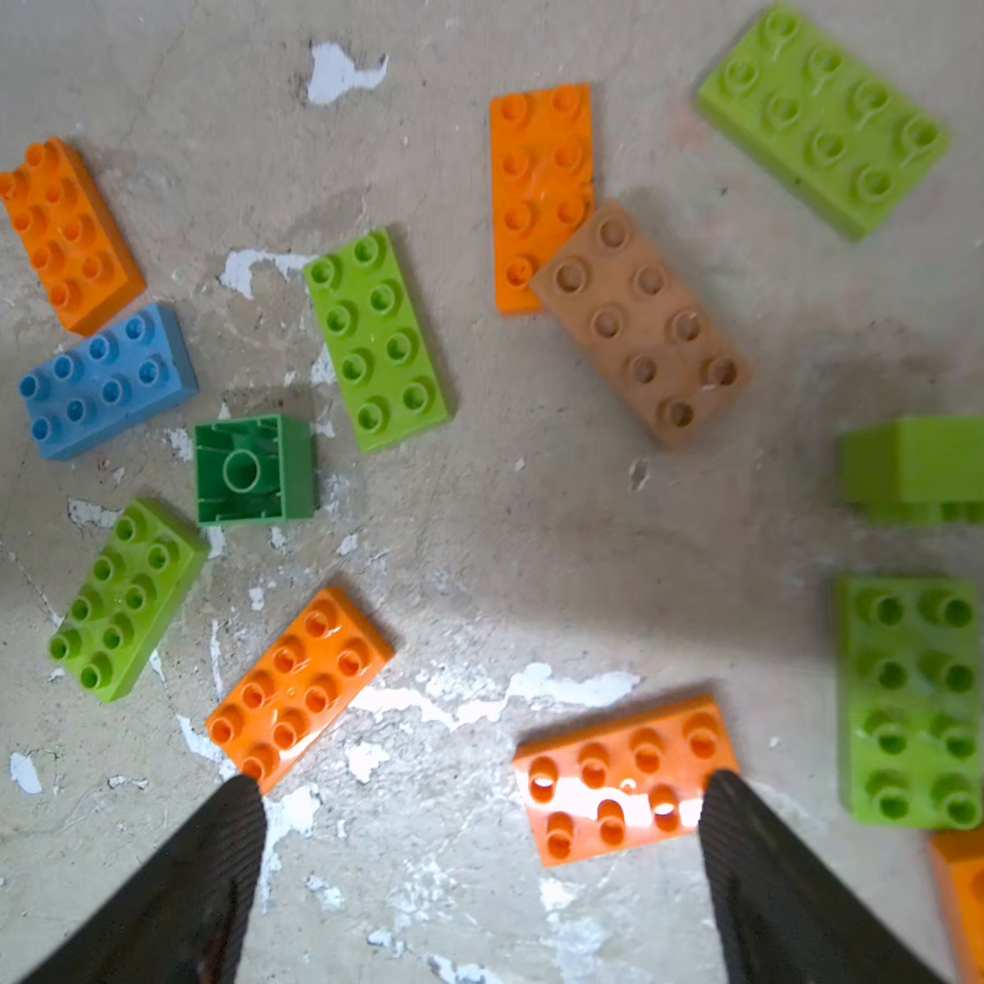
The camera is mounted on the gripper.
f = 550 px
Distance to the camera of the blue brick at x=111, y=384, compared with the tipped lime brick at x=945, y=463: farther.
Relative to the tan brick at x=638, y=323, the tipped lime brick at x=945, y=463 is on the right in the image.
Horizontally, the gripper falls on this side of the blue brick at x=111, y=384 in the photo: right
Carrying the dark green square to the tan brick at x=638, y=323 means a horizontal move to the right in the frame.
